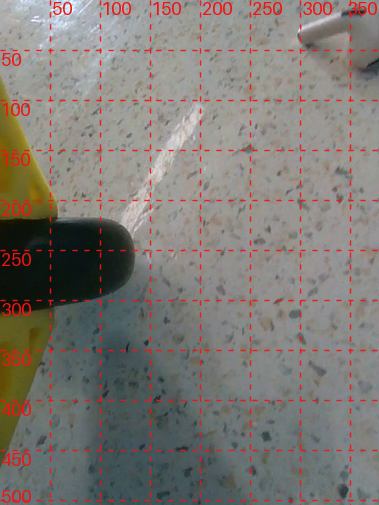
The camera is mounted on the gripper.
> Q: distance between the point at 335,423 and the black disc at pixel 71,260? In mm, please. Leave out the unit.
75
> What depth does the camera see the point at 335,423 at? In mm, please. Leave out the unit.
94
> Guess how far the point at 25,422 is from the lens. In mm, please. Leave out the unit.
113
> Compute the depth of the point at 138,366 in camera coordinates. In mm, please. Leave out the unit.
112
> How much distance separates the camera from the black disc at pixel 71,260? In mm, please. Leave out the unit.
80
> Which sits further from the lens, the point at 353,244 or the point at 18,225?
point at 353,244
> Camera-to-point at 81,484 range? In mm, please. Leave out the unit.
102
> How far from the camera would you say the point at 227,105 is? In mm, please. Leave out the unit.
143
